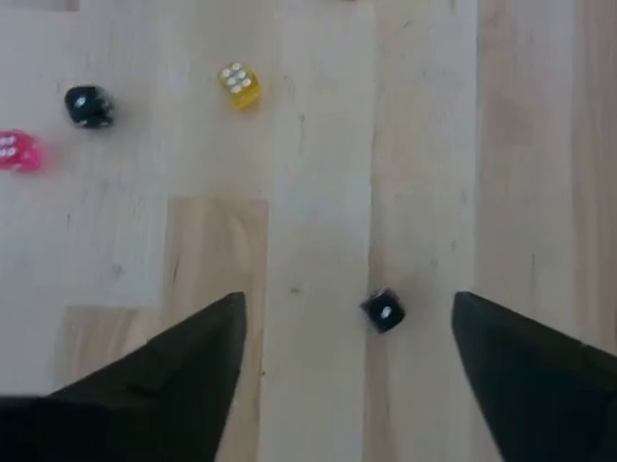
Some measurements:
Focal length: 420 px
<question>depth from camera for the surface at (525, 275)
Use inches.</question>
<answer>7 in.</answer>
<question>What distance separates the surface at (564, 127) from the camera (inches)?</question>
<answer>7 in.</answer>
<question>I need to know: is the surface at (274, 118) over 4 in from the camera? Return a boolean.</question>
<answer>True</answer>
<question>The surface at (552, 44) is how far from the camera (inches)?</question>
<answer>7 in.</answer>
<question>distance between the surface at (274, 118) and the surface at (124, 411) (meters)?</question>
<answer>0.15 m.</answer>
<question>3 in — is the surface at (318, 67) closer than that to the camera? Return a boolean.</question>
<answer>False</answer>
